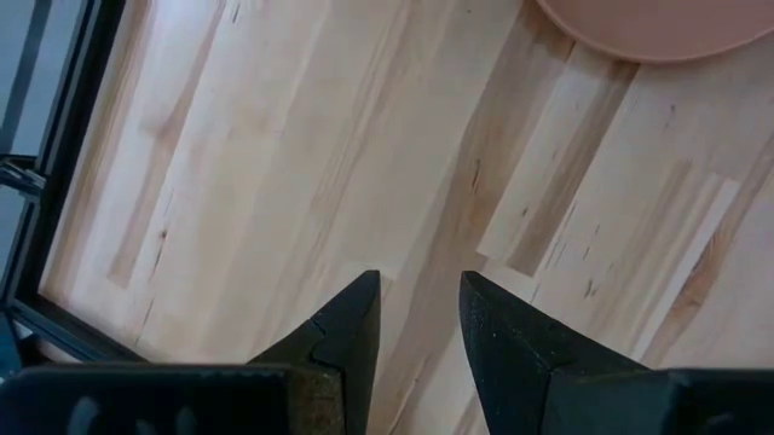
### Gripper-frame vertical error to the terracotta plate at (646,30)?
8.6 cm up.

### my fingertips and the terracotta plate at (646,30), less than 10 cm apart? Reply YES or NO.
NO.

